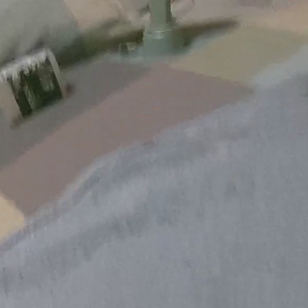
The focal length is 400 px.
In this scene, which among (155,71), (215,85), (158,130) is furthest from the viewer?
(155,71)

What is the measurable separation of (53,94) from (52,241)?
26.3cm

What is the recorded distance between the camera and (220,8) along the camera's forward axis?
2.291ft

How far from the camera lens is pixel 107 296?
200mm

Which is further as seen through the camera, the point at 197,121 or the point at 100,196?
the point at 197,121

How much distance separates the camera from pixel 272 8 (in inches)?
24.89

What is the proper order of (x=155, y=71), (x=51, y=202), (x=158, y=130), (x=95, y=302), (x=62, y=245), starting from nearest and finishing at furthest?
(x=95, y=302)
(x=62, y=245)
(x=51, y=202)
(x=158, y=130)
(x=155, y=71)

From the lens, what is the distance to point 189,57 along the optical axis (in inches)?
19.39

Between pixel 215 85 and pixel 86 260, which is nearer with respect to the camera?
pixel 86 260

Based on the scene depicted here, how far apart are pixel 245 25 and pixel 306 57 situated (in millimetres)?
177

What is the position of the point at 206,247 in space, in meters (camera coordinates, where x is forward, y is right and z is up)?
(0.208, 0.028, -0.050)

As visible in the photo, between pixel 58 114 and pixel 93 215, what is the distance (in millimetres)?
220

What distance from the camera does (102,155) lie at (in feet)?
1.110

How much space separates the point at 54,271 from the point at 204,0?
0.698m

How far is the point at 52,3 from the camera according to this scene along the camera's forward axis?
0.562 m

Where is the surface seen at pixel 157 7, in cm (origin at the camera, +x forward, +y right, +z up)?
(51.7, -0.1, 20.0)

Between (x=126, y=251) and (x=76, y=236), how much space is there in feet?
0.137

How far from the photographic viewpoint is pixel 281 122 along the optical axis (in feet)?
0.961

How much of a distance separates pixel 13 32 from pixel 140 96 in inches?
9.70

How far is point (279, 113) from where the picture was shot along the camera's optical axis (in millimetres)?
305

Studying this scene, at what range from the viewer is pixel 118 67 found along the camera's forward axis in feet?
1.708

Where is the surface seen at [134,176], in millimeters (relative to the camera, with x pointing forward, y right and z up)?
(272, -13, -15)

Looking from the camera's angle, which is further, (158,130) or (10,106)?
(10,106)
